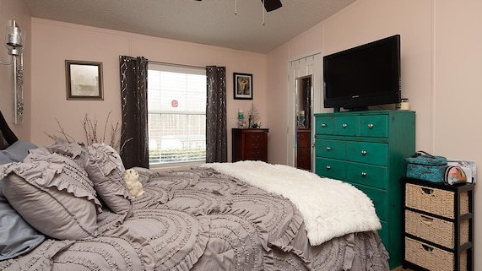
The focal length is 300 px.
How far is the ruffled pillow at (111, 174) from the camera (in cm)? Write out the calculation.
Edges: (91, 144), (126, 214)
Physical size ≈ 38.9 cm
Size in pixels = √((126 − 91)² + (214 − 144)²) = 78 px
Depth = focal length × physical size / size in pixels = 300 × 38.9 / 78 = 149.6 cm
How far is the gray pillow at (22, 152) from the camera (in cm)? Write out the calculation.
Edges: (10, 160), (30, 142)
Physical size ≈ 15.2 cm
Size in pixels = √((30 − 10)² + (160 − 142)²) = 27 px
Depth = focal length × physical size / size in pixels = 300 × 15.2 / 27 = 168.9 cm
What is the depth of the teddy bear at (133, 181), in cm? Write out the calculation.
Edges: (128, 169), (138, 197)
Physical size ≈ 18.5 cm
Size in pixels = √((138 − 128)² + (197 − 169)²) = 30 px
Depth = focal length × physical size / size in pixels = 300 × 18.5 / 30 = 185.0 cm
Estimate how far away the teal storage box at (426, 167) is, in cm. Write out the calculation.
Edges: (405, 166), (447, 166)
Physical size ≈ 33.9 cm
Size in pixels = 447 − 405 = 42 px
Depth = focal length × physical size / size in pixels = 300 × 33.9 / 42 = 242.1 cm
